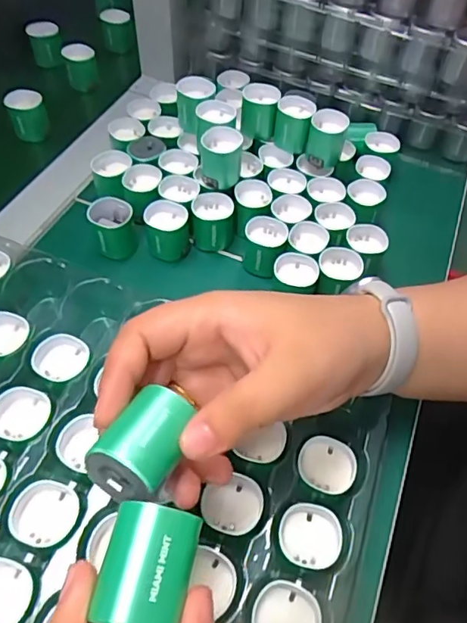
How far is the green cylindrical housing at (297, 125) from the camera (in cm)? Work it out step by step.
Edge pixels: (301, 96), (284, 150)
Actual size ≈ 4.6 cm
Size in the image = √((301 − 284)² + (150 − 96)²) = 57 px
Focal length ≈ 520 px
Depth = focal length × actual size ÷ size in the image = 520 × 4.6 ÷ 57 = 42.0 cm
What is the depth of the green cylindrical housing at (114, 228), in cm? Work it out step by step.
Edge pixels: (112, 197), (112, 260)
Actual size ≈ 4.6 cm
Size in the image = 260 − 197 = 63 px
Depth = focal length × actual size ÷ size in the image = 520 × 4.6 ÷ 63 = 38.0 cm
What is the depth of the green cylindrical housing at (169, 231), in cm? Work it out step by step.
Edge pixels: (166, 200), (166, 262)
Actual size ≈ 4.5 cm
Size in the image = 262 − 200 = 62 px
Depth = focal length × actual size ÷ size in the image = 520 × 4.5 ÷ 62 = 37.7 cm
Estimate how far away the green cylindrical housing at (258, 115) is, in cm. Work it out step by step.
Edge pixels: (261, 83), (261, 141)
Actual size ≈ 4.8 cm
Size in the image = 141 − 83 = 58 px
Depth = focal length × actual size ÷ size in the image = 520 × 4.8 ÷ 58 = 43.0 cm
